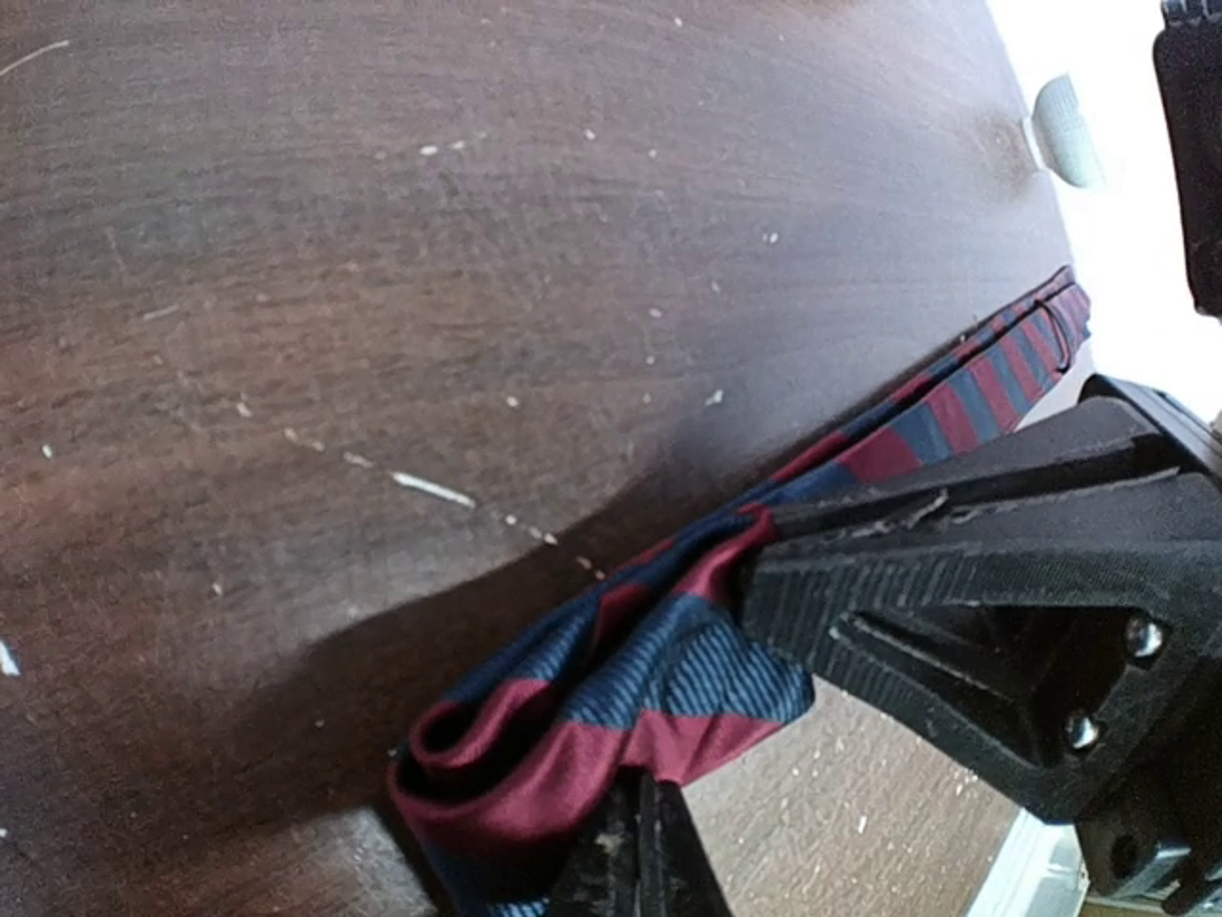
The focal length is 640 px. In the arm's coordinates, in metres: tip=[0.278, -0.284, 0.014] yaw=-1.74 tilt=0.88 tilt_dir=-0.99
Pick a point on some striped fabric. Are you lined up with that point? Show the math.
Striped fabric: pixel (638, 677)
Spot straight below the gripper: (601, 791)
Offset right in the image ≈ -0.007 m (measured parallel to the ground, though from here the point appears right of the landing spot)
Offset up in the image ≈ 0.023 m
Image right, in the arm's axes = (cos(yaw), sin(yaw)) = (cos(-1.74), sin(-1.74)) = (-0.168, -0.986)
Image up, in the arm's axes = (-sin(yaw), cos(yaw)) = (0.986, -0.168)
Move = offset right × image right + offset up × image up = -0.007 × (-0.168, -0.986) + 0.023 × (0.986, -0.168) = (0.024, 0.003) m
Target = tip + move = (0.278, -0.284) + (0.024, 0.003) = (0.302, -0.281) m
Distance to move = √(0.024² + 0.003²) = 0.024 m
Lined up (within 0.02 m)? 0.024 ≥ 0.02, so no
